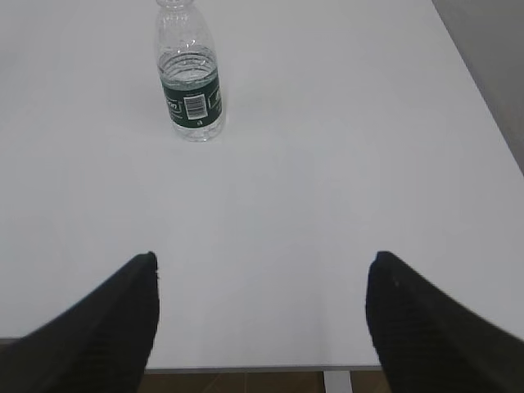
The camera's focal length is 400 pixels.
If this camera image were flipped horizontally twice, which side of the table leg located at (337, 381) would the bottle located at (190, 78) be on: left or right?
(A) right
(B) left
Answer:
(B) left
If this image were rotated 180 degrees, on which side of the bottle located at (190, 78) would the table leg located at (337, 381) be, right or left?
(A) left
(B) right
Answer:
(A) left
